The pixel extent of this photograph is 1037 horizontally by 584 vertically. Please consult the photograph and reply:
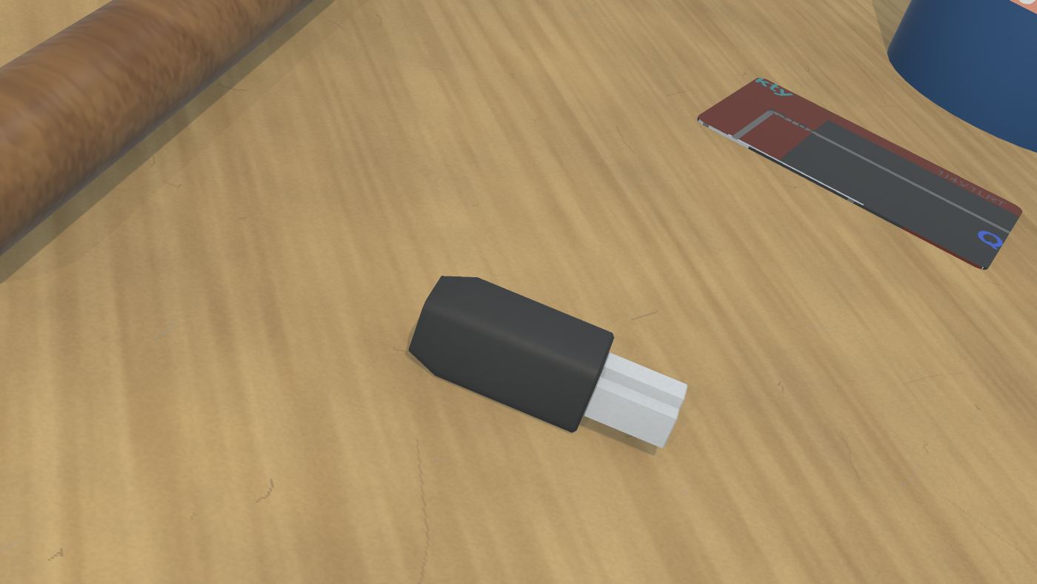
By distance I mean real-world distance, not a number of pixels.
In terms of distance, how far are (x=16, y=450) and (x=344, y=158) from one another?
0.392ft

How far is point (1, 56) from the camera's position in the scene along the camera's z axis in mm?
294

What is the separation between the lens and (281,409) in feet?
0.745

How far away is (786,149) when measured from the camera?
0.385m

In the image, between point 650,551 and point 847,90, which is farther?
point 847,90

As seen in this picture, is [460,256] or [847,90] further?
[847,90]

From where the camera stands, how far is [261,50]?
0.335 meters

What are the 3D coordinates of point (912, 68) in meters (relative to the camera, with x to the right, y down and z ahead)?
(0.130, -0.074, 0.468)

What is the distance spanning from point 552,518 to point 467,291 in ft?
0.144

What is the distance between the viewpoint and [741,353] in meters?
0.288

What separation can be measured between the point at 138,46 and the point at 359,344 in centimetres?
7.1

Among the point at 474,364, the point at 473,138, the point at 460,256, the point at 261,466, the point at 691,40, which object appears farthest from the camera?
the point at 691,40

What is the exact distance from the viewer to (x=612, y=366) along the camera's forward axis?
9.60 inches

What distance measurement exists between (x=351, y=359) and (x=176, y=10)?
85mm

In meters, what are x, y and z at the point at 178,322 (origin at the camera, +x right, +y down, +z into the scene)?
(-0.057, 0.005, 0.238)

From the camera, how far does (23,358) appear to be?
218mm

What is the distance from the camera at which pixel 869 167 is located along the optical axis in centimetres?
39.3
